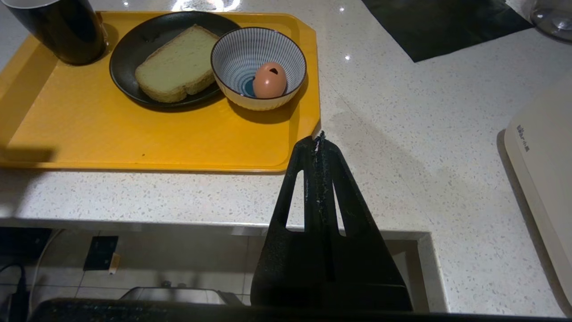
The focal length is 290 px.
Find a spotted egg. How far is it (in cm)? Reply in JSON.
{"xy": [270, 80], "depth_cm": 34.6}
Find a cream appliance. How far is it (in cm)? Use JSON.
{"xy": [543, 179], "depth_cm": 29.9}
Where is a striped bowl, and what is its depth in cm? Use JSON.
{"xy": [250, 49], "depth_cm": 37.7}
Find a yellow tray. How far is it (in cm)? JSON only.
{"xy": [134, 143], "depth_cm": 36.7}
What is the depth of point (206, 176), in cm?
35.3
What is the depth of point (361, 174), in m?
0.36
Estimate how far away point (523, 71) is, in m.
0.46
